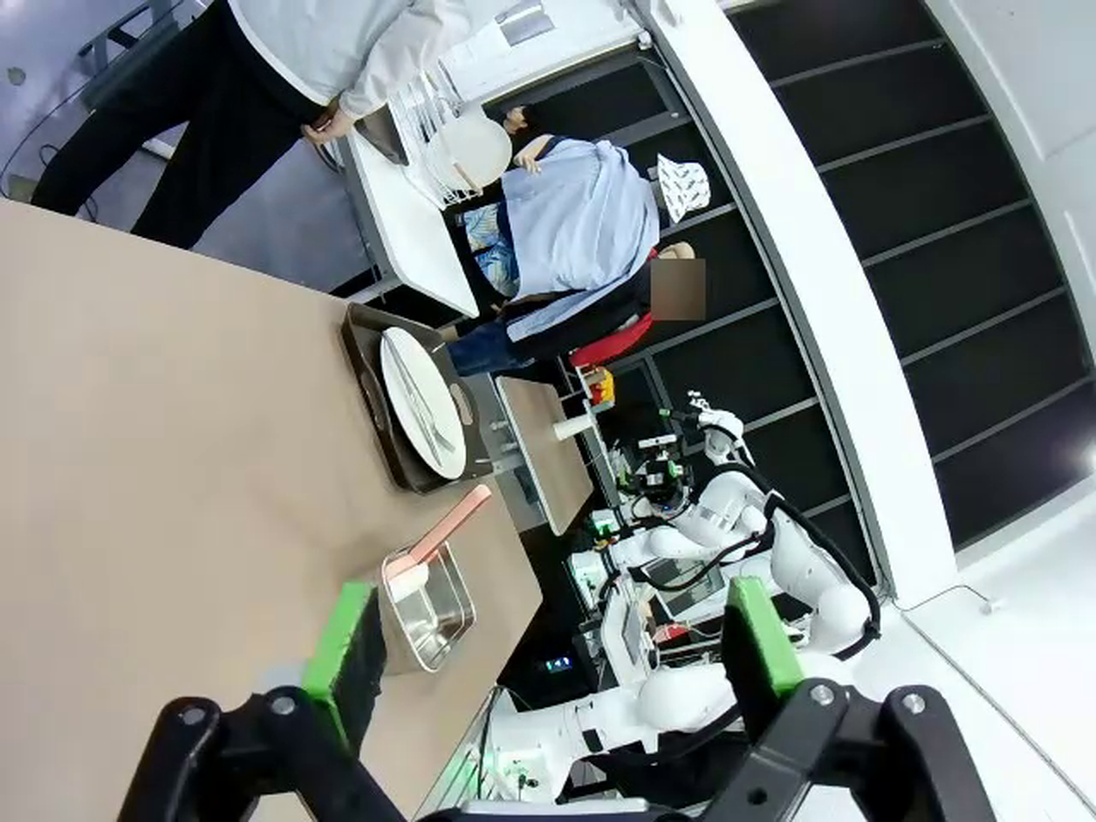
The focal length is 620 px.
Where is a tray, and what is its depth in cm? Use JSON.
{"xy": [363, 326], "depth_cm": 87.8}
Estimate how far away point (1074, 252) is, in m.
3.266
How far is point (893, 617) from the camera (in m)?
3.830
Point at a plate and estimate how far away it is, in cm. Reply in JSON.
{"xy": [432, 386], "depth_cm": 102.6}
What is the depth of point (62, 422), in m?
0.325
